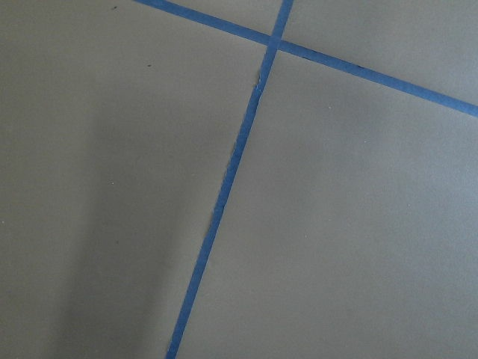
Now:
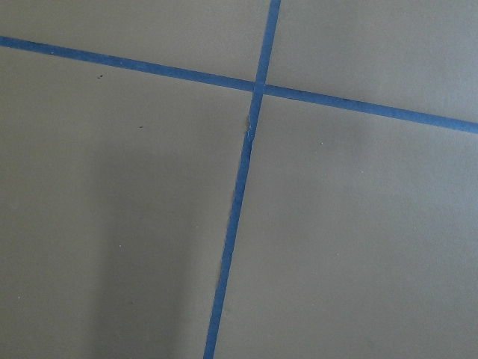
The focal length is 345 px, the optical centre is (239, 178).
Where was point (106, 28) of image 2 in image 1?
out of view
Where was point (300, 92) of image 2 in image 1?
[315, 52]
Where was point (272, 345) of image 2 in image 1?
[252, 301]
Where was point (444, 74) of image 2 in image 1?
[459, 55]
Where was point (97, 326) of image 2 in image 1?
[79, 261]
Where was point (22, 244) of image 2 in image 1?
[13, 168]
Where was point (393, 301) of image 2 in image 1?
[378, 273]
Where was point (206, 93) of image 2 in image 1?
[220, 40]
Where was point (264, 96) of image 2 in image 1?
[278, 51]
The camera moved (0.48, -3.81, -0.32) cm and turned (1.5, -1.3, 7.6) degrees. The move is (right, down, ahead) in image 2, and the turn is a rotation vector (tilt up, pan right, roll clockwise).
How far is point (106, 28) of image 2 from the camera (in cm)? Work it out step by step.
Same point in image 1: out of view, so can't triangulate
Estimated depth ~ 34.7 cm
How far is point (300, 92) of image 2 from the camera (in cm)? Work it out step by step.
Same point in image 1: (315, 52)
Lens distortion: small
Without the rotation = (315, 52) rotated by (-1.5, 1.3, -7.6) degrees = (306, 52)
Shift in y = 52 - 92 = -40 px
Pixels from centre = 52 - 178 = -126 px
Depth = (focal length * move down - pixels from centre * move ahead) / shift = (345 * (-3.81) - (-126) * (-0.32)) / (-40) = (-1314.45 - 40.32) / (-40) = -1354.77 / (-40) = 33.9 cm
